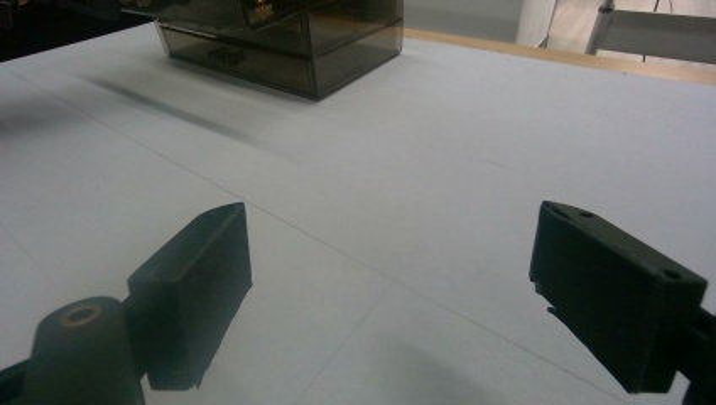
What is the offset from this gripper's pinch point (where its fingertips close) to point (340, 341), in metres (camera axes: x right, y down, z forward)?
(-0.016, 0.048, 0.032)

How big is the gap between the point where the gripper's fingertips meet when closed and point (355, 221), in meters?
0.083

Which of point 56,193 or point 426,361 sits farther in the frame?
point 56,193

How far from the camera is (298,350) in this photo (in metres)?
0.142

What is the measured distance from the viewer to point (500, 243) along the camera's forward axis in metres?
0.178

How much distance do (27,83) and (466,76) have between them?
0.433 meters

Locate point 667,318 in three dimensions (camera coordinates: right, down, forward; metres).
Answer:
(0.055, 0.020, 0.064)

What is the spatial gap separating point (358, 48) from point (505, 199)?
0.195 metres

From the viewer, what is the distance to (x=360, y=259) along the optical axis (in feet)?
0.576

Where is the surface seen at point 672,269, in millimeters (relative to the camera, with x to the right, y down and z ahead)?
(56, 12, 65)

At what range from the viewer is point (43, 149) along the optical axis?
0.270m

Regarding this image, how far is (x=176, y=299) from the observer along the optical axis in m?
0.062

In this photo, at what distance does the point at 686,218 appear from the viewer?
0.604ft

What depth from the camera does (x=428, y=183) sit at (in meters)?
0.216

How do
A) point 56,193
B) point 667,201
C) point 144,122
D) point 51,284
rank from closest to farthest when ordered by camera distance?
1. point 51,284
2. point 667,201
3. point 56,193
4. point 144,122

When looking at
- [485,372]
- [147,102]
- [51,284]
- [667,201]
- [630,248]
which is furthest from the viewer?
[147,102]

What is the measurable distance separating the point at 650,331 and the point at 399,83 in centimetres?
29.0

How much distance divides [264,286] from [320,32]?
0.657ft

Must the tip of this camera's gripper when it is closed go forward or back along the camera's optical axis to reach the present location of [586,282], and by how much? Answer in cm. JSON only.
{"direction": "back", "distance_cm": 3.3}

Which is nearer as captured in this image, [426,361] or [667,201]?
[426,361]

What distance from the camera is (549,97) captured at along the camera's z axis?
29.0cm

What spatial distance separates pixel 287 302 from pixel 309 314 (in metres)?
0.012

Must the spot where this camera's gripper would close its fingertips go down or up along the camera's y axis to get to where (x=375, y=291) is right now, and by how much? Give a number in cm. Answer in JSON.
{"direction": "down", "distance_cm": 3.3}

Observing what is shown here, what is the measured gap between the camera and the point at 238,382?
13.4cm

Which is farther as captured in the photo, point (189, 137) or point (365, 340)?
point (189, 137)

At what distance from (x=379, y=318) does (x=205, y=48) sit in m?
0.328

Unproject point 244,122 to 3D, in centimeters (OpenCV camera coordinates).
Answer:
(-8.9, -6.2, 28.6)
